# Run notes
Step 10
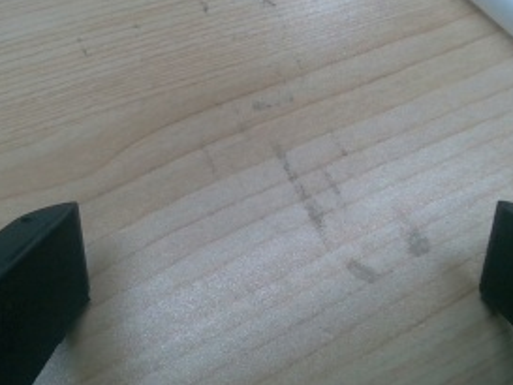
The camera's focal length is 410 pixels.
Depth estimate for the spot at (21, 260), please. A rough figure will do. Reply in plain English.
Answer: Approximately 6 centimetres.
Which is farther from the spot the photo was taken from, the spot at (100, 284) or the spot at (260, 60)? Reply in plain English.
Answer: Probably the spot at (260, 60).
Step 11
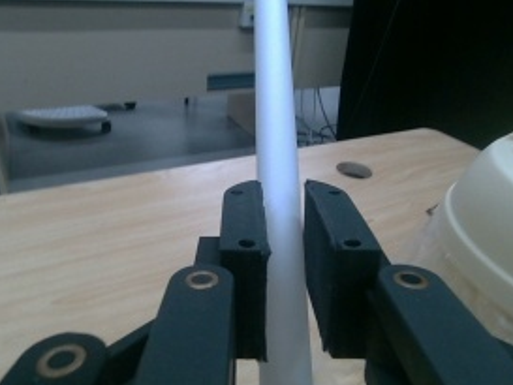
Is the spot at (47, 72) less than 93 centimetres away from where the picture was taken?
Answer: Nope
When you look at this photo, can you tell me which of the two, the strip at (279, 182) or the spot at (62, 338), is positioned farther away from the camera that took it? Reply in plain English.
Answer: The strip at (279, 182) is more distant.
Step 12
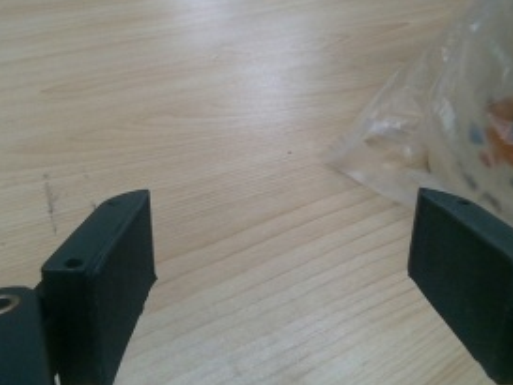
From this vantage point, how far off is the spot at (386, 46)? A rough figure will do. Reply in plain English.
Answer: I'd estimate 36 centimetres.
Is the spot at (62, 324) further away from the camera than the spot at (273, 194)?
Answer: Nope
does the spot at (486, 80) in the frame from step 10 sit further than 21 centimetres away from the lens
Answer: Nope
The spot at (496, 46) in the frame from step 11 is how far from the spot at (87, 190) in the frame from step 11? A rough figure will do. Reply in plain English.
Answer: The distance is about 112 centimetres.
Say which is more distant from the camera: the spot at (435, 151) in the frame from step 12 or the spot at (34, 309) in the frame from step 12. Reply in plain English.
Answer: The spot at (435, 151) in the frame from step 12 is farther.
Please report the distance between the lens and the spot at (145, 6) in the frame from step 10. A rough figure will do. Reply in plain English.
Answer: Close to 14 centimetres.
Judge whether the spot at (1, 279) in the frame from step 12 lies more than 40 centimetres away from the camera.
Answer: Nope
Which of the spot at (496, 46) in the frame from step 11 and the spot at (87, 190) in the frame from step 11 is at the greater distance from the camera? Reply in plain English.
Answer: Looks like the spot at (496, 46) in the frame from step 11.
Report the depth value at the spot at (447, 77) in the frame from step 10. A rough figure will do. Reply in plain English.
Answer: Close to 13 centimetres.
